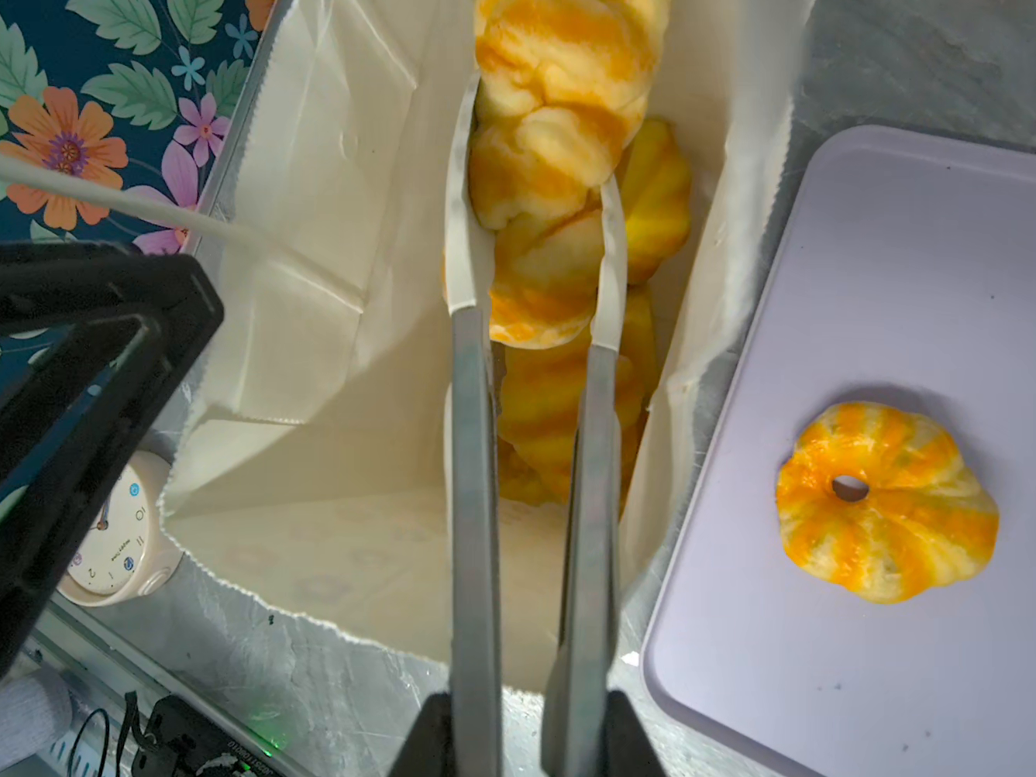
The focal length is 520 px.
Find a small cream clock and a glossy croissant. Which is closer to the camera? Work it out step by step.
Small cream clock: at (122, 564), depth ~ 43.9 cm
Glossy croissant: at (903, 541), depth ~ 28.5 cm
Depths: 28.5 < 43.9
Closer: glossy croissant
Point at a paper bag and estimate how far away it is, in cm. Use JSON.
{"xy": [329, 154], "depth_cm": 15.3}
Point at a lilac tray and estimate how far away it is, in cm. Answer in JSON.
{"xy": [996, 290], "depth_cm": 31.8}
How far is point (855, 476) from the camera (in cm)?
31.8
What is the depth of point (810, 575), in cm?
33.2
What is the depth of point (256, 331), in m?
0.143
